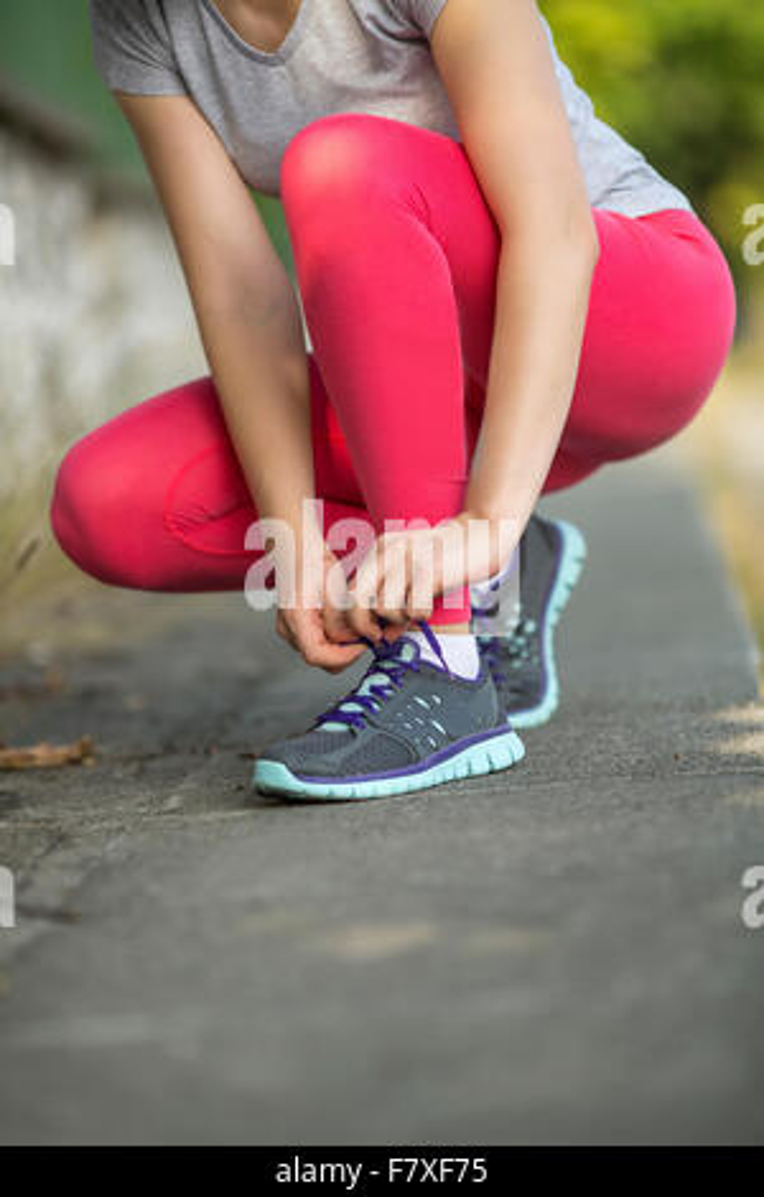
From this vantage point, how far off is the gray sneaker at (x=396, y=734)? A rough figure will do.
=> 7 feet
